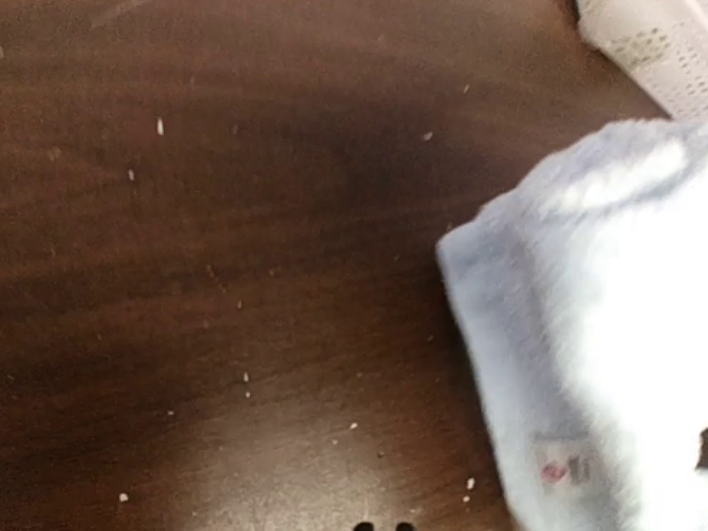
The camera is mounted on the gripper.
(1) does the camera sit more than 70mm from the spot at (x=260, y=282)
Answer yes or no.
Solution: yes
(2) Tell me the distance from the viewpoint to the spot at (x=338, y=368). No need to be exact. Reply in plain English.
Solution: About 176mm from the camera.
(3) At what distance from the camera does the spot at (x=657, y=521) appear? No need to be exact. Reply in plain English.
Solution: The spot at (x=657, y=521) sits about 112mm away.
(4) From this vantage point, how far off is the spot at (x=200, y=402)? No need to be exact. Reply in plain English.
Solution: Close to 149mm.
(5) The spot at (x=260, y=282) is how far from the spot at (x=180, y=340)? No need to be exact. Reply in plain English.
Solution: That's roughly 35mm.
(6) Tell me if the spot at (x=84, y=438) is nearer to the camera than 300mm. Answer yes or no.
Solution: yes
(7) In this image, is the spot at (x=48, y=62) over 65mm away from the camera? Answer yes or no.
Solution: yes
